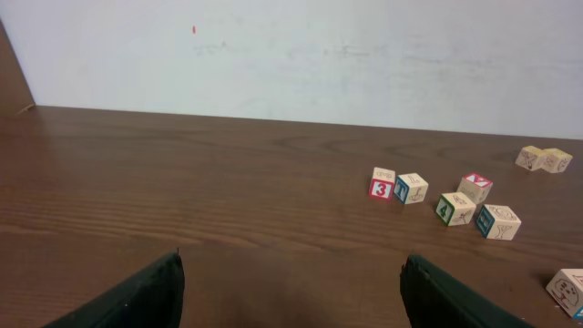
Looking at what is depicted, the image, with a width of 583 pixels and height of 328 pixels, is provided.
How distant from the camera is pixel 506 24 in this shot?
0.520 m

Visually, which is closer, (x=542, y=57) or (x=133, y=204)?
(x=133, y=204)

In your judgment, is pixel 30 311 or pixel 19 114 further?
pixel 19 114

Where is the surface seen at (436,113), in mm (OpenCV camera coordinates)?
(295, -105, 608)

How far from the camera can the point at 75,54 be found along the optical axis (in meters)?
0.585

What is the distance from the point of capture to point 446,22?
523 millimetres

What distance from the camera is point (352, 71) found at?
1.879 ft

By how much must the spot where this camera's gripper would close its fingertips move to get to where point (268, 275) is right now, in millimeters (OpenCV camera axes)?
(-24, 75, 193)

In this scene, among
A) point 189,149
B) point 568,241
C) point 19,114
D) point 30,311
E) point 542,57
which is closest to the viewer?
point 30,311

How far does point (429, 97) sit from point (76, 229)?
0.617 meters

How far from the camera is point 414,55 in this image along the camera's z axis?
552mm

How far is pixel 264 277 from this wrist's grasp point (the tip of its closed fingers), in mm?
207

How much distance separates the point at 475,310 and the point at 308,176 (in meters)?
0.388

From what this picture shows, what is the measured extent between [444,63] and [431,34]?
0.062m

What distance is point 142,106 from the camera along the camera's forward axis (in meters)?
0.634

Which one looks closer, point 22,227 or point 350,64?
point 22,227

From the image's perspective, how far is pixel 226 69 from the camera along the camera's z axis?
0.584 m

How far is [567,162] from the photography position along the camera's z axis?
0.489 m

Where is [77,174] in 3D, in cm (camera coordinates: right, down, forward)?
(-31.3, 1.5, 42.5)

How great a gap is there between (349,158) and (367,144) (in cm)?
6.7

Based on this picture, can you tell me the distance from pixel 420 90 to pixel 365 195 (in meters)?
0.297

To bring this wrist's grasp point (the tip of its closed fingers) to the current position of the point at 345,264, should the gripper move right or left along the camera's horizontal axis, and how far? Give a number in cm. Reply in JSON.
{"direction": "right", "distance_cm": 5.4}

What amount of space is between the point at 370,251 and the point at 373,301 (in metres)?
0.063

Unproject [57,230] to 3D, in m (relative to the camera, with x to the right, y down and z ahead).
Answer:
(-0.264, 0.074, 0.327)

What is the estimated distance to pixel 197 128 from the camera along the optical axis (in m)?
0.575

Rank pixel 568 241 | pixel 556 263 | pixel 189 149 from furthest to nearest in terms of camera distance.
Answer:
pixel 189 149
pixel 568 241
pixel 556 263

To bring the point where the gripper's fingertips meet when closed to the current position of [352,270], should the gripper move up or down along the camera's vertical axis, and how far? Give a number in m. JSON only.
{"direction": "down", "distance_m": 0.073}
